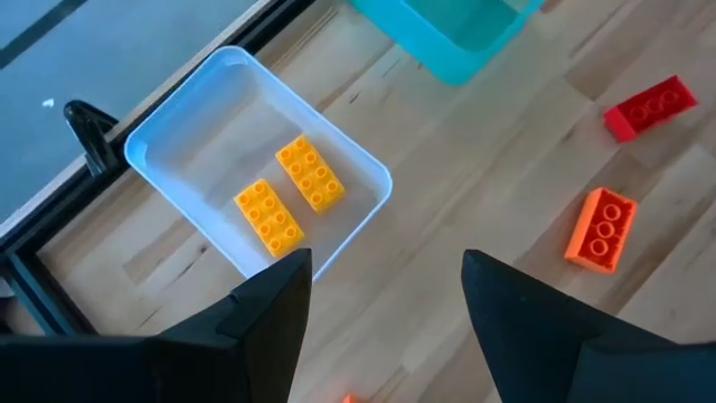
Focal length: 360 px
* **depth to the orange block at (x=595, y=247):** 301 millimetres.
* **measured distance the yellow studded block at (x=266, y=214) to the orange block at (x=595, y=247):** 279 millimetres.
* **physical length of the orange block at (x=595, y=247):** 69 millimetres.
